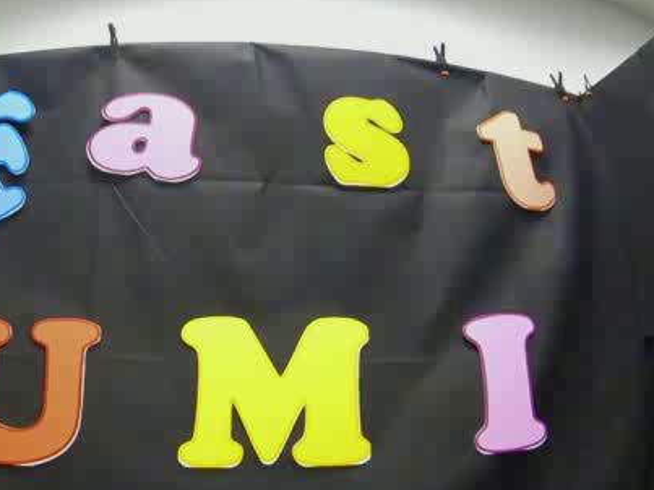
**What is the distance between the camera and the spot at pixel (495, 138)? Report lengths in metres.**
It's 1.204 m away.

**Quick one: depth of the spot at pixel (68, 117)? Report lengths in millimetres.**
958 mm or so.

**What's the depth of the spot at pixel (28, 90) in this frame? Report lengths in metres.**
Maybe 0.952 m.

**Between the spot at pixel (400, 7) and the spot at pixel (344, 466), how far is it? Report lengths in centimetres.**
Approximately 144.9 cm.

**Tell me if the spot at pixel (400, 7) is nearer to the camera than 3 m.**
Yes.

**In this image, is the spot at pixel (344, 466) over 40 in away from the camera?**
No.

